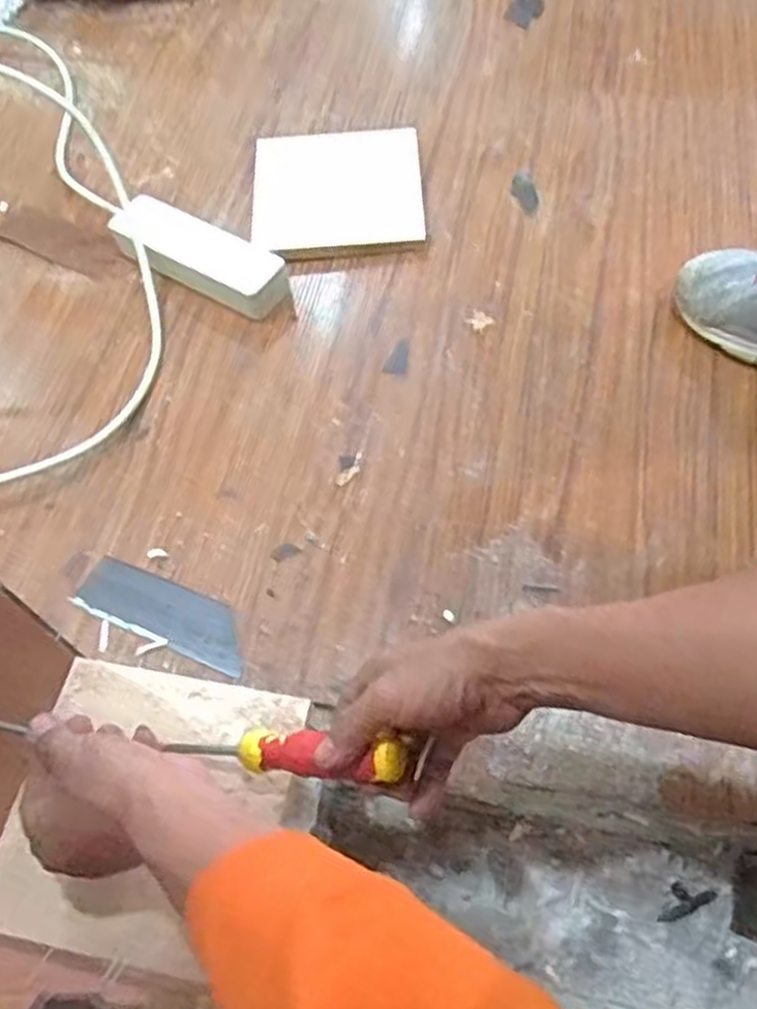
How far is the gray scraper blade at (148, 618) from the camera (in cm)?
68.0
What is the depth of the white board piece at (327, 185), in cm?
90.2
